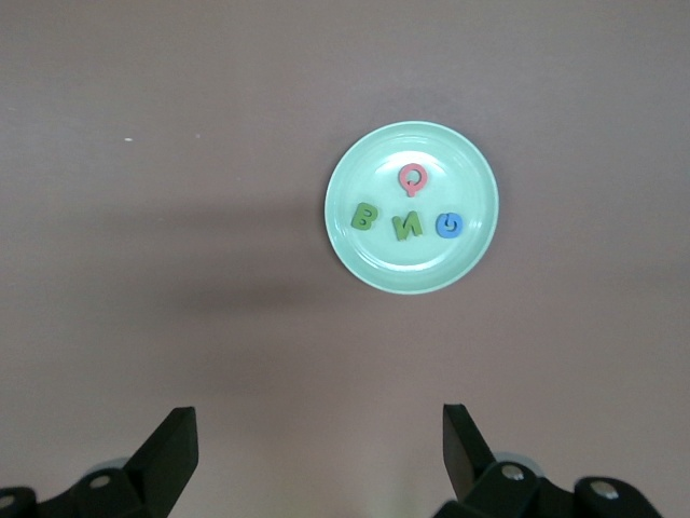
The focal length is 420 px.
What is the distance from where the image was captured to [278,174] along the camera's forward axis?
49.1 centimetres

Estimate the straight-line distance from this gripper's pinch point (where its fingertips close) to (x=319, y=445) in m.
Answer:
0.462

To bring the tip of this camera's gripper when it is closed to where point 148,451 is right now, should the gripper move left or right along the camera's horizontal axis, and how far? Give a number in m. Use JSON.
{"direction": "left", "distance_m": 0.046}

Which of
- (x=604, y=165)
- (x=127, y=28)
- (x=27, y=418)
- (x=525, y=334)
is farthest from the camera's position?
(x=27, y=418)

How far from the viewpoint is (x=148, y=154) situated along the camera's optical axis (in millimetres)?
485

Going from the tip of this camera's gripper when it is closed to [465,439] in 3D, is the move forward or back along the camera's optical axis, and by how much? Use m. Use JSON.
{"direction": "back", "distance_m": 0.042}

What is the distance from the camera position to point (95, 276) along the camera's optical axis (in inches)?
20.51

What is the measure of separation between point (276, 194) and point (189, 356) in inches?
9.64

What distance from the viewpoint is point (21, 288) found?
525 millimetres

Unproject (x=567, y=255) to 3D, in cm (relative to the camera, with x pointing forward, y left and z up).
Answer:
(51.2, -27.2, 0.7)

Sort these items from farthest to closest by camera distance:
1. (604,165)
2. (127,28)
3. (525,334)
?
(525,334)
(604,165)
(127,28)

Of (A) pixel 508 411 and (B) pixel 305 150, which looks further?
(A) pixel 508 411

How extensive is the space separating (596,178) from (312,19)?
37.3 centimetres

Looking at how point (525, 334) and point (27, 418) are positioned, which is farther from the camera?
point (27, 418)

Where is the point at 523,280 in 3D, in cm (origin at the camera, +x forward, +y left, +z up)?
(52.0, -22.0, -2.4)

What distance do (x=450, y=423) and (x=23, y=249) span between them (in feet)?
1.903

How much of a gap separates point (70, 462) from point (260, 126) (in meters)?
0.543

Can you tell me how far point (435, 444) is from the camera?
1.901ft

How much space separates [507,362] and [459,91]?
34.4cm

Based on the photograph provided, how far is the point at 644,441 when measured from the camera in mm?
578

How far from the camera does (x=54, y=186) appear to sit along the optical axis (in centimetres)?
49.3

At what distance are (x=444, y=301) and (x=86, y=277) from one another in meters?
0.452

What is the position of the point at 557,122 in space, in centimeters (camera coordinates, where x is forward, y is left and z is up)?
(47.5, -24.1, 15.8)

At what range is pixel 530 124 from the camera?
475mm

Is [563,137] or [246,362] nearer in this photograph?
[563,137]

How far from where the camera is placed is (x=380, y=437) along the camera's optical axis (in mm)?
577

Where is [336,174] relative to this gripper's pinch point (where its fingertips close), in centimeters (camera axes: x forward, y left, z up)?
(30.6, 0.1, 15.7)
